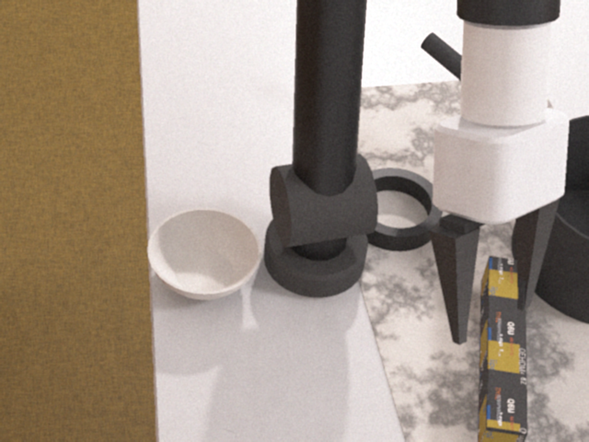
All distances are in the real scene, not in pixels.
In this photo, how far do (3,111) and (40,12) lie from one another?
0.35 m

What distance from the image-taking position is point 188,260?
1.19m

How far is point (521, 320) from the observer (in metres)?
1.12

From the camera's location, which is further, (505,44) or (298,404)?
(298,404)

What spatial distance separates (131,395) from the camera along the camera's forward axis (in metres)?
2.04

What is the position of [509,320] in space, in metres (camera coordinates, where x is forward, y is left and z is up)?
(1.117, -0.207, -0.096)

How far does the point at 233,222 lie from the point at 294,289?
95mm

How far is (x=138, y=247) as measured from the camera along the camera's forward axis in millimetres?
2266

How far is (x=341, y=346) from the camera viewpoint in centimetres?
113.6

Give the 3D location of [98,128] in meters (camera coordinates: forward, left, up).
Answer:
(2.478, 0.417, 0.197)

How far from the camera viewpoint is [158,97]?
135.5cm

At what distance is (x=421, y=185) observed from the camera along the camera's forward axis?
4.125 ft

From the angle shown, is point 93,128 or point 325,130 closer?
point 325,130

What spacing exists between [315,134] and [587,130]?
1.114 feet

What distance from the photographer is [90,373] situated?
6.762 feet

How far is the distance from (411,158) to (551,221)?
0.54m

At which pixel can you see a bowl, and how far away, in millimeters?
(204, 252), 1196 millimeters

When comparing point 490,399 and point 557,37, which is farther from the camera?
point 557,37
